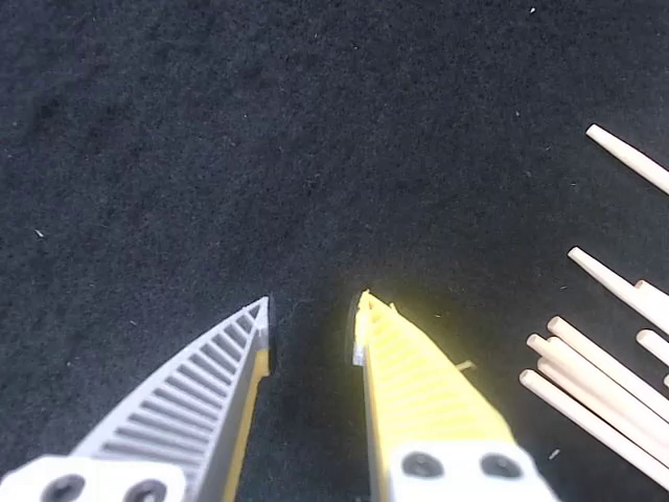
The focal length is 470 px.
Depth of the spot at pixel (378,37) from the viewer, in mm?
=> 170 mm
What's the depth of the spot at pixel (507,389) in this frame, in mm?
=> 156 mm
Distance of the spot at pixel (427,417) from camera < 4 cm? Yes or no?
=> no
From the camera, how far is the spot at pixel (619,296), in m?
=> 0.163 m
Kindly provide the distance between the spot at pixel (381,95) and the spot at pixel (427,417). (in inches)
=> 4.5 in
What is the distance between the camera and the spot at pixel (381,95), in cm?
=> 16.7 cm
